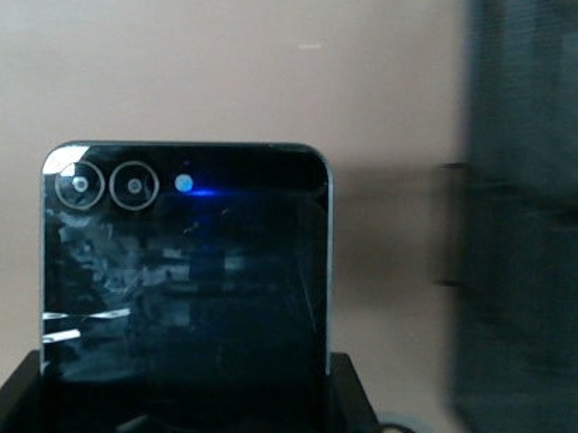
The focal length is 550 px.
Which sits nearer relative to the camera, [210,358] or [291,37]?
[210,358]

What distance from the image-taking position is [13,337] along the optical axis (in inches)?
15.22

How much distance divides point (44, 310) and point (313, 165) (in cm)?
7.8

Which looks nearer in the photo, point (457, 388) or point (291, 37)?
point (291, 37)

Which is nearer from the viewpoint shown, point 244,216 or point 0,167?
point 244,216

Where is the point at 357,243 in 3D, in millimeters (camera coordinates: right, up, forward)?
(49, -19, 407)

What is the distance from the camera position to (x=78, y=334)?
0.14 metres

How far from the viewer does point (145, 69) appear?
355 millimetres

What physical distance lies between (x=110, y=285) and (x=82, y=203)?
2.2 cm

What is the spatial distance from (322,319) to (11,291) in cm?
31.5

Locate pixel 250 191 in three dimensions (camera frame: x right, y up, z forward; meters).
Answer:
(-0.010, 0.006, 0.137)

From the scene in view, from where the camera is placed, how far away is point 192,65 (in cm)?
35.9

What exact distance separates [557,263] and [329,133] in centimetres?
16.1

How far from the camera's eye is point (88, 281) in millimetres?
136

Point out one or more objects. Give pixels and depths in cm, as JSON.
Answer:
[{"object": "squarish black phone", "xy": [183, 308], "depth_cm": 13.8}]

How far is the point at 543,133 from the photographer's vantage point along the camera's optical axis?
0.40 m

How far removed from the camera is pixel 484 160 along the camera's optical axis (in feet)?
1.23

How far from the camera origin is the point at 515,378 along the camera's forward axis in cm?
35.2
